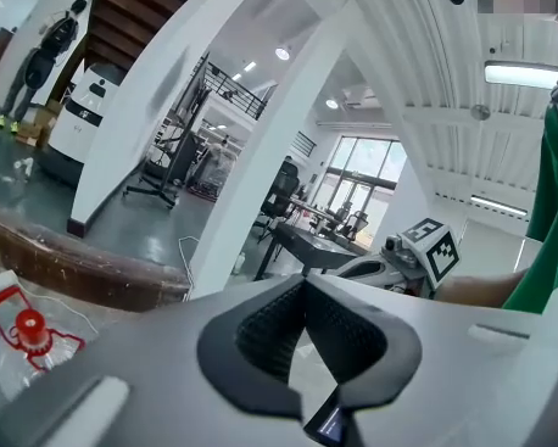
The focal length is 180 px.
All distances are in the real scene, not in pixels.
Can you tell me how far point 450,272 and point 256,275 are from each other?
159.1 centimetres

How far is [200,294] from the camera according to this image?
1.222 metres

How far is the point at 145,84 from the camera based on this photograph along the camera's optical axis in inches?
32.98

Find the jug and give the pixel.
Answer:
[28, 333]

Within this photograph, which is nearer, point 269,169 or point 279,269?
point 269,169

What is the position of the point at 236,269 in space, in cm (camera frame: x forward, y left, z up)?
(159.0, 35.6, -39.5)

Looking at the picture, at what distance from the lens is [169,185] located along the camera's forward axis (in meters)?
2.922

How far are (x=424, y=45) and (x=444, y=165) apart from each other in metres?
2.607

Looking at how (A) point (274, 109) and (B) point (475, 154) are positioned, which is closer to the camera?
(A) point (274, 109)

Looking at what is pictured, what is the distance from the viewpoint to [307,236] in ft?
4.874

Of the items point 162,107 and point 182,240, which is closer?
point 182,240

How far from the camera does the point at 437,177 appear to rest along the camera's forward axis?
2.998 meters

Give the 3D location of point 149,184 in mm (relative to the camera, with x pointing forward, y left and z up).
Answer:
(2361, 1851, 480)

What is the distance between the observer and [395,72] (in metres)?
1.377

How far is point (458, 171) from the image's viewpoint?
2.482 m

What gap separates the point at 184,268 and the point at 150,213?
841mm

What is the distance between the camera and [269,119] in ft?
3.374

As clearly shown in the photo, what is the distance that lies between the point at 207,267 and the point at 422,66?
8.558 ft
